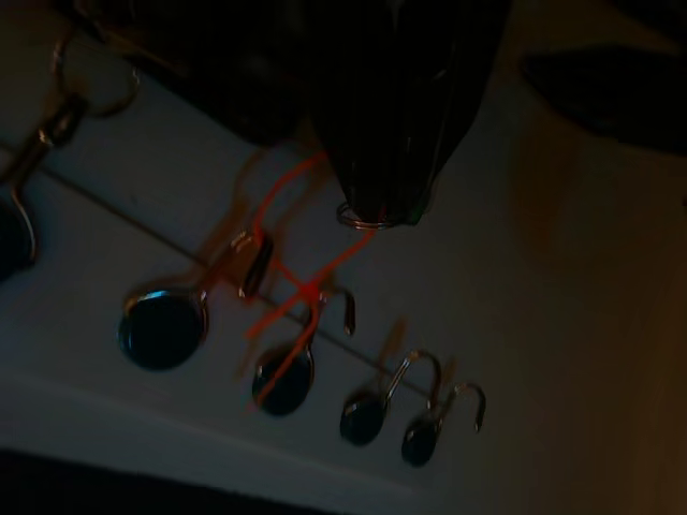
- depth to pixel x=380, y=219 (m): 0.10
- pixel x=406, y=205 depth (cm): 9
